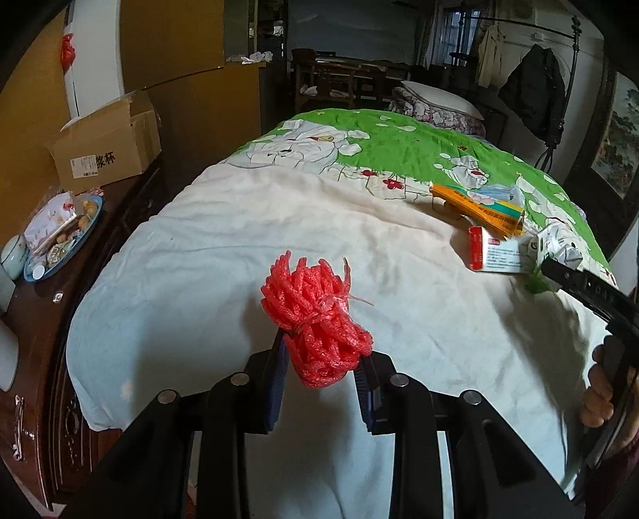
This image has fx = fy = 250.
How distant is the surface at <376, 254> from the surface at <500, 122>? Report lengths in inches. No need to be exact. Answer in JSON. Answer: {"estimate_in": 96}
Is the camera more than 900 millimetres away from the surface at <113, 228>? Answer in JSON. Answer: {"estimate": false}
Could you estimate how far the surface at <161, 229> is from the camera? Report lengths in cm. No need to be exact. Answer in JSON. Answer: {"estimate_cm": 23}
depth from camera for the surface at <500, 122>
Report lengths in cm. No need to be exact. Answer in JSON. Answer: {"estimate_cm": 149}
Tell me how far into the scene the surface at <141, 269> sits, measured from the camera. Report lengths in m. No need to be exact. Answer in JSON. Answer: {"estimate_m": 0.19}
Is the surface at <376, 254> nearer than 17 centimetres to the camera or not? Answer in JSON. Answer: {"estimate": false}
